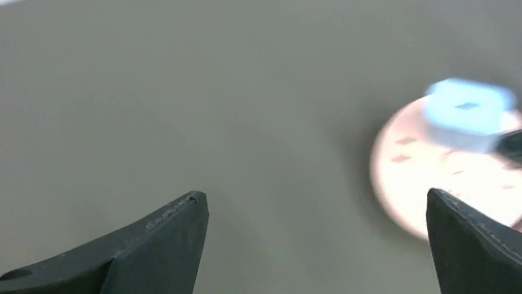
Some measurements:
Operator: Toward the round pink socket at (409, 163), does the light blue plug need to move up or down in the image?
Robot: down
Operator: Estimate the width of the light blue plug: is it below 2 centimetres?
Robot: no
